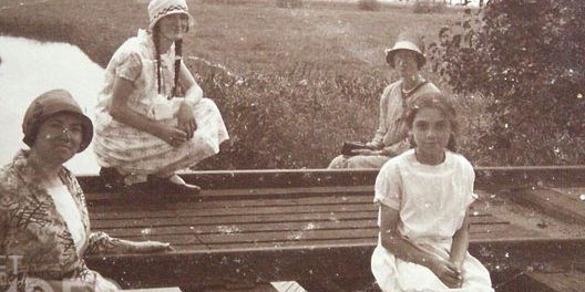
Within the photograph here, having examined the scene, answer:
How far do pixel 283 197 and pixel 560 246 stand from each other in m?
1.83

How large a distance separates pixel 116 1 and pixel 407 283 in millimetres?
4448

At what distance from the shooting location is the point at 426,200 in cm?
346

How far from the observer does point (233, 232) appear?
169 inches

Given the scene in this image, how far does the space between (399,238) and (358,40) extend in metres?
5.32

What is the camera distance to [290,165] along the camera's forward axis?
8074 mm

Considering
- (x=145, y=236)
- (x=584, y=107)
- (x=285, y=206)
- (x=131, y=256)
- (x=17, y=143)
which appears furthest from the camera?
(x=584, y=107)

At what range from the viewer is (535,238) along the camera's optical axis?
4.13 m

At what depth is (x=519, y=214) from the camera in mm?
5240

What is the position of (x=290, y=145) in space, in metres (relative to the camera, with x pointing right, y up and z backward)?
(-0.02, 0.01, -8.11)

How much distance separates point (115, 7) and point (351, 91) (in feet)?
9.14

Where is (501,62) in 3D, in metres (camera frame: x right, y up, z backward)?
(2.24, 0.90, -8.31)

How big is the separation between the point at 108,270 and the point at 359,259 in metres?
1.22

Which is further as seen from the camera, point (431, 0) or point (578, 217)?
point (431, 0)

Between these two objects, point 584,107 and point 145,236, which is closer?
point 145,236

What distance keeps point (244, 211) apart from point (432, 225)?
1.54 meters

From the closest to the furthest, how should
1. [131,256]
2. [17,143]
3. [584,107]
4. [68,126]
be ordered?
[68,126]
[131,256]
[17,143]
[584,107]

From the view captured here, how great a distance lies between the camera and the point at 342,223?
4643 millimetres

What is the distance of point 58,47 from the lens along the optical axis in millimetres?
6638

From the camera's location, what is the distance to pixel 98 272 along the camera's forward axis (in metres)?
3.31

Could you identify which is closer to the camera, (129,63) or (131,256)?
(131,256)

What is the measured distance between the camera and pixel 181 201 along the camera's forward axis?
4877 millimetres

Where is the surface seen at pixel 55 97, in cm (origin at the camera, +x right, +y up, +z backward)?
(-82, 17, -274)
